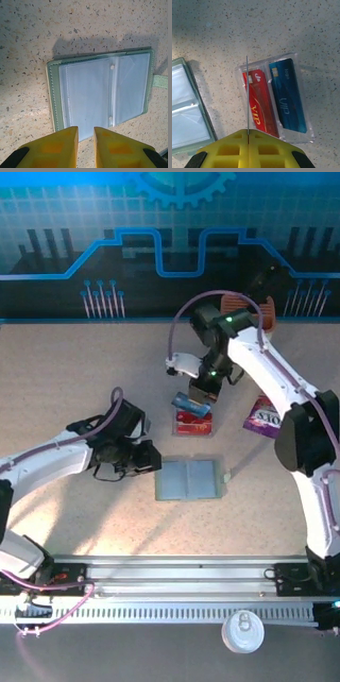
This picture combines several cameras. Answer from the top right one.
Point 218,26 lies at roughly 20.8 cm from the camera.
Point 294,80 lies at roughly 15.1 cm from the camera.
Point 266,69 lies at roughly 15.6 cm from the camera.
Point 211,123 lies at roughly 23.0 cm from the camera.
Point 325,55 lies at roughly 20.2 cm from the camera.
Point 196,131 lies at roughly 22.4 cm from the camera.
